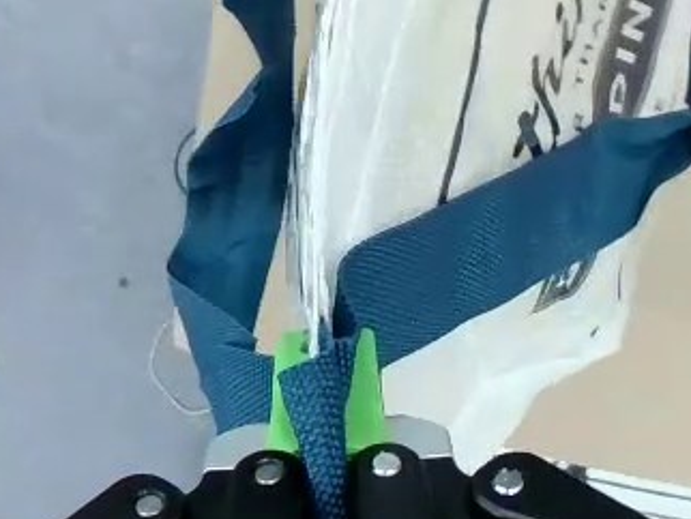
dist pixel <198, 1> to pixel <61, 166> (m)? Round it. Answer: About 0.50 m, straight-line.
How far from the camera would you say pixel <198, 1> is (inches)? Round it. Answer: Somewhere near 56 in.
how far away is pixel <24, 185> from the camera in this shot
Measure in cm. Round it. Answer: Maybe 168 cm.
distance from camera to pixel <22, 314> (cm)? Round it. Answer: 183 cm.
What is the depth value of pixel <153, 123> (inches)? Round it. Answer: The depth is 61 in.
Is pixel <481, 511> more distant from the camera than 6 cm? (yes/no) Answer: yes
